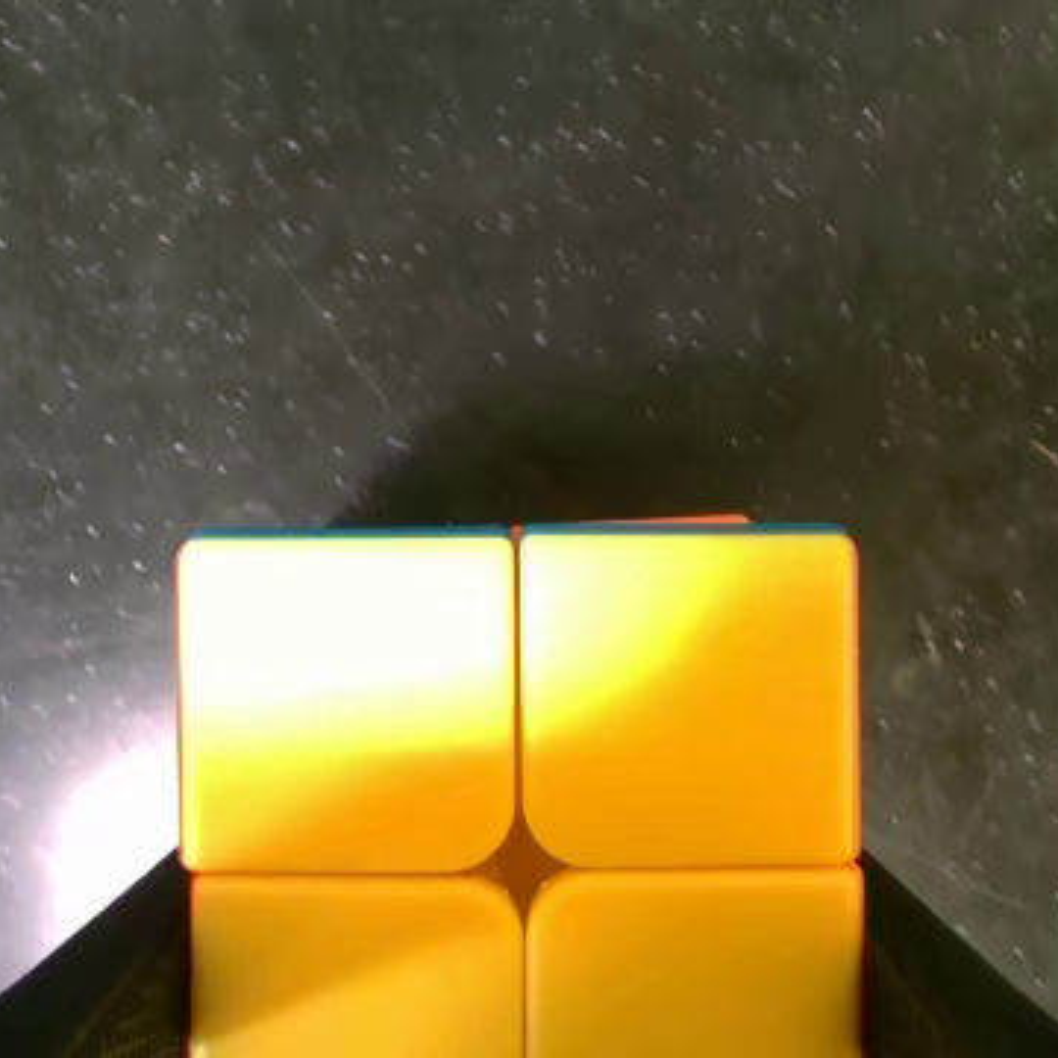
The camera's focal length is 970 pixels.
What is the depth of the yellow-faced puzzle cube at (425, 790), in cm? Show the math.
Actual size ≈ 4.8 cm
Edges: (183, 790), (856, 790)
Apparent size = 856 − 183 = 673 px
Depth = focal length × actual size ÷ apparent size = 970 × 4.8 ÷ 673 = 6.9 cm
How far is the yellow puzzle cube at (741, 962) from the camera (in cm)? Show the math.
Actual size ≈ 2.4 cm
Edges: (530, 962), (859, 962)
Apparent size = 859 − 530 = 329 px
Depth = focal length × actual size ÷ apparent size = 970 × 2.4 ÷ 329 = 7.1 cm
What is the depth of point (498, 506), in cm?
11.8
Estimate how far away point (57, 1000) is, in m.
0.061
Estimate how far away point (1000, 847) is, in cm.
11.8
